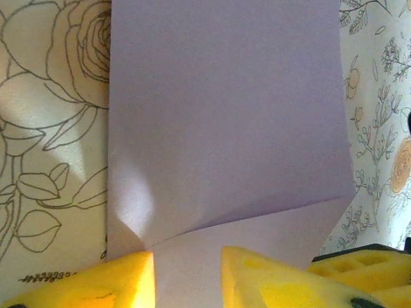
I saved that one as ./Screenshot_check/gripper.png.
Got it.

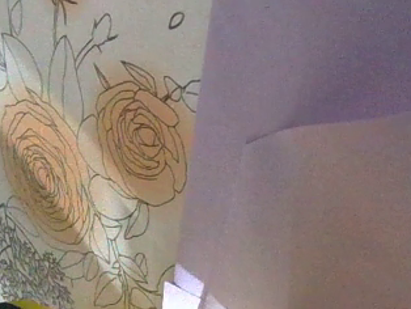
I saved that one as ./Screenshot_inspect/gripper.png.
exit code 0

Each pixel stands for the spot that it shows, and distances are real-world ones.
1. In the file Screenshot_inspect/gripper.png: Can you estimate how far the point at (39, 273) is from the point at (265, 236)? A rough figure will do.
94 mm
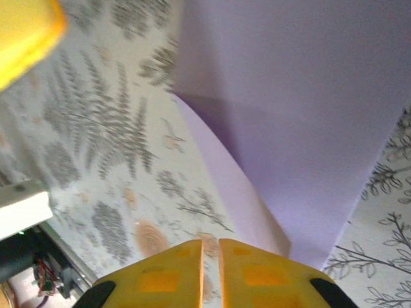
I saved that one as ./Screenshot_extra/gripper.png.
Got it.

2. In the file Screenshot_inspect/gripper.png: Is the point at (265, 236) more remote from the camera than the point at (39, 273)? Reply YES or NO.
NO
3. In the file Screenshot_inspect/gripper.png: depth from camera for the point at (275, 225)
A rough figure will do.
83 mm
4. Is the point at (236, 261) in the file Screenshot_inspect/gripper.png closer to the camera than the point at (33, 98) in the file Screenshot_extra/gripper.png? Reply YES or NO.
YES
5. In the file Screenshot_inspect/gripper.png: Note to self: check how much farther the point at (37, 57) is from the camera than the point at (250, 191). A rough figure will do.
37 mm
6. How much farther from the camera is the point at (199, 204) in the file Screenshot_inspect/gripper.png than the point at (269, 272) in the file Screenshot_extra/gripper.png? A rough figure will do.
27 mm
